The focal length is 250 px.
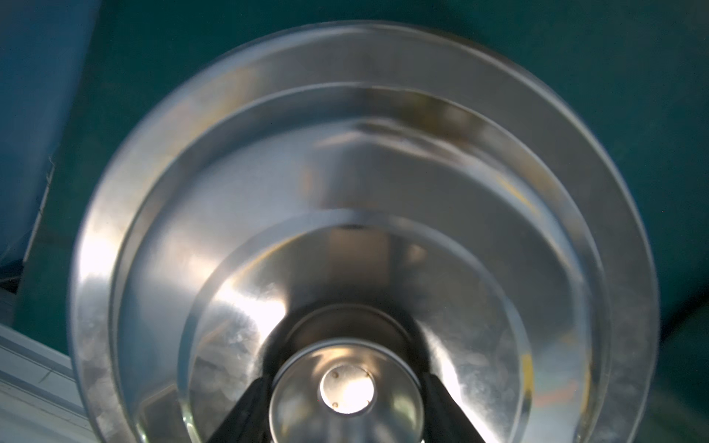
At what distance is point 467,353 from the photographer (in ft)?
0.34

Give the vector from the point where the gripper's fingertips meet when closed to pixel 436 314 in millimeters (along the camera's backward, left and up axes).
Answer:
(-6, -35, 17)

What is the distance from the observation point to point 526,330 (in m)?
0.11

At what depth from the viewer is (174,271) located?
0.327ft

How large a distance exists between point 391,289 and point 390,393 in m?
0.03

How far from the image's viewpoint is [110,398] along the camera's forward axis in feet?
0.32

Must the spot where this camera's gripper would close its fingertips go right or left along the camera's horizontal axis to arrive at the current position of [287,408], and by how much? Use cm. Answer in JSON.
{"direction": "left", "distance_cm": 2.1}

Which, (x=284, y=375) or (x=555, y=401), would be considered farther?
(x=555, y=401)

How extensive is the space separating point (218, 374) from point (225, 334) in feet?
0.05

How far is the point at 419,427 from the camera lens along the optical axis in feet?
0.28

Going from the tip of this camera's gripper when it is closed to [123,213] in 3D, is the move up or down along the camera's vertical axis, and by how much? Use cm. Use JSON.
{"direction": "up", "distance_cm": 5.6}

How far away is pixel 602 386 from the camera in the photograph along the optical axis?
0.335 feet

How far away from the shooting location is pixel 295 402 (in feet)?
0.26

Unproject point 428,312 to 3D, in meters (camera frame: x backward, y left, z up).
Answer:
(-0.101, -0.031, -0.032)

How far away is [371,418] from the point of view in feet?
0.27

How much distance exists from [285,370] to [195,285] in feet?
0.17

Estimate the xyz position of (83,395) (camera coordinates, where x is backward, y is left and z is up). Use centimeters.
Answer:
(-9.7, 10.5, -6.2)

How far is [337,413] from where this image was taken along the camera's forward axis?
83 millimetres

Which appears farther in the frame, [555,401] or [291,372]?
[555,401]

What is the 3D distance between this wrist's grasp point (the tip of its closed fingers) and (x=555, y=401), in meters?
0.09

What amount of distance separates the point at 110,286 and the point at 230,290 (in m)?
0.05

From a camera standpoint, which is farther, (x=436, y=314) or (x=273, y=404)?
(x=436, y=314)

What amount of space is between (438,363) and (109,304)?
133mm

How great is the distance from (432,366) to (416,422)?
0.82 inches

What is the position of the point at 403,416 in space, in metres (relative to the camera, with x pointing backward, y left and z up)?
(-0.083, -0.017, -0.059)
